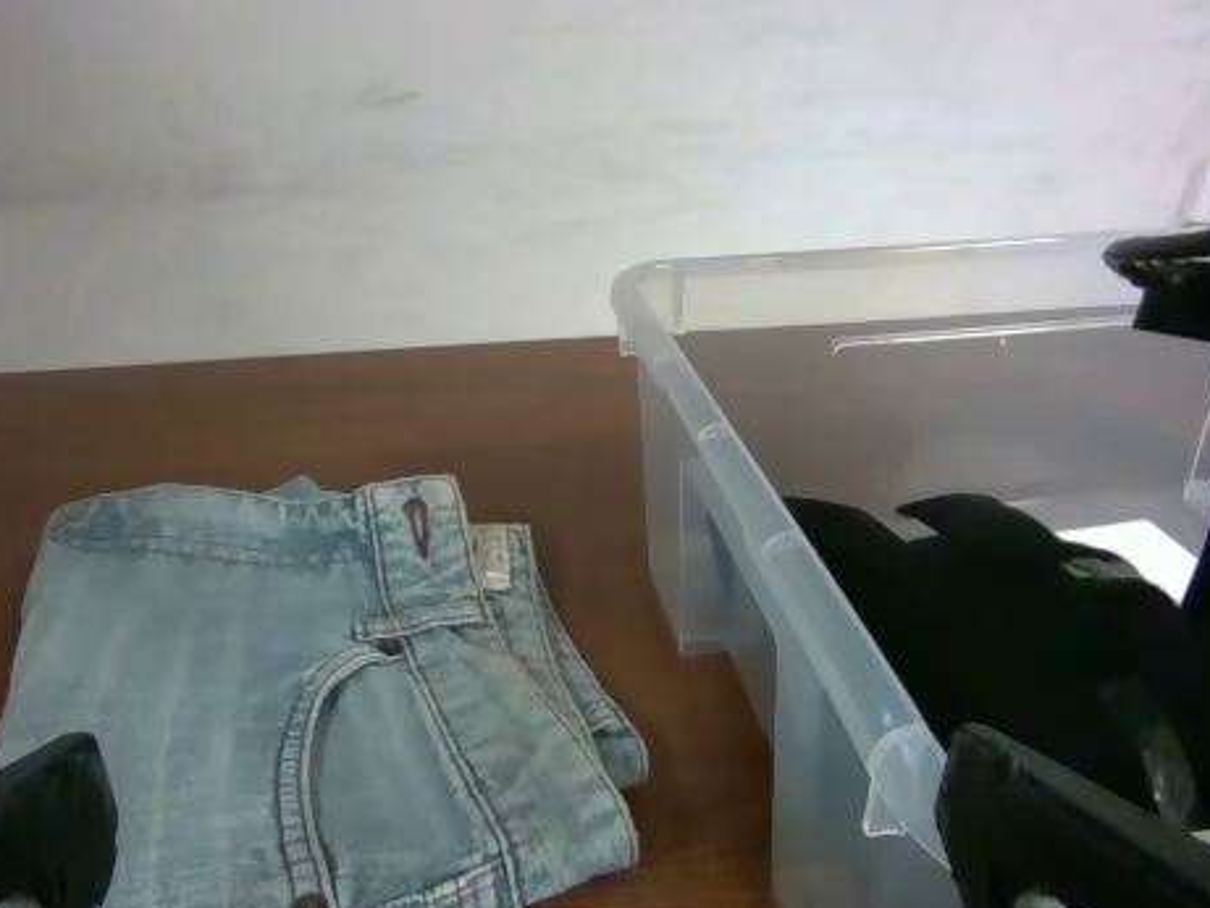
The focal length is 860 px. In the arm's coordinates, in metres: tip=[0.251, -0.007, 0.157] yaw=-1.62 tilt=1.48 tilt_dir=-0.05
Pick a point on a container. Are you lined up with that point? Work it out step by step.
Container: at (872, 379)
Going straight down, the gripper lands: below the image
Gap right in the image ≈ 0.147 m
Gap up in the image ≈ 0.281 m
Image right, in the arm's axes = (cos(yaw), sin(yaw)) = (cos(-1.62), sin(-1.62)) = (-0.049, -0.999)
Image up, in the arm's axes = (-sin(yaw), cos(yaw)) = (0.999, -0.049)
Move = gap right × image right + gap up × image up = 0.147 × (-0.049, -0.999) + 0.281 × (0.999, -0.049) = (0.274, -0.161) m
New position = tip + move = (0.251, -0.007) + (0.274, -0.161) = (0.525, -0.168) m
Length of the move = √(0.274² + (-0.161)²) = 0.318 m
Lined up (within 0.02 m)? 0.318 ≥ 0.02, so no
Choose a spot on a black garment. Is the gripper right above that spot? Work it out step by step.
Black garment: at (1040, 646)
Going straight down, the gripper lands: below the image
Gap right in the image ≈ 0.145 m
Gap up in the image ≈ 0.121 m
Image right, in the arm's axes = (cos(yaw), sin(yaw)) = (cos(-1.62), sin(-1.62)) = (-0.049, -0.999)
Image up, in the arm's axes = (-sin(yaw), cos(yaw)) = (0.999, -0.049)
Move = gap right × image right + gap up × image up = 0.145 × (-0.049, -0.999) + 0.121 × (0.999, -0.049) = (0.114, -0.151) m
New position = tip + move = (0.251, -0.007) + (0.114, -0.151) = (0.365, -0.158) m
Length of the move = √(0.114² + (-0.151)²) = 0.189 m
Lined up (within 0.02 m)? 0.189 ≥ 0.02, so no
